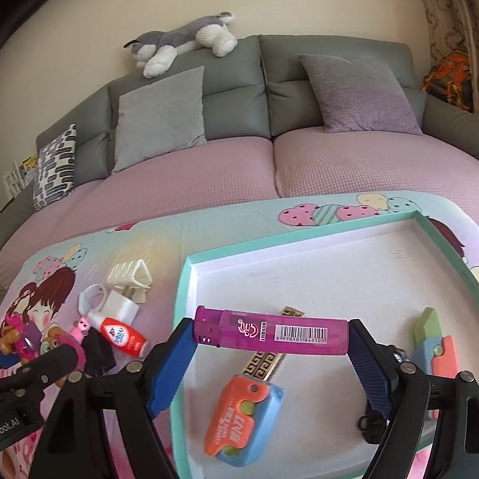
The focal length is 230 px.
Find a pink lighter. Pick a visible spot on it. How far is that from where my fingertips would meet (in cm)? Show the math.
Where the fingertips would meet: at (270, 322), depth ≈ 12.9 cm
Pink lighter: at (232, 329), depth ≈ 10.6 cm
Forward = object depth − fingertip depth = 10.6 − 12.9 = -2.3 cm
Right of the fingertips ≈ -1.9 cm
Down from the fingertips ≈ -0.2 cm
Total distance = √(forward² + right² + down²) = √((-2.3)² + (-1.9)² + (-0.2)²) = 3.0 cm
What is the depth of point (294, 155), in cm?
54.1
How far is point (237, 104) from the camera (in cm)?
74.0
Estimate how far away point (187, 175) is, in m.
0.51
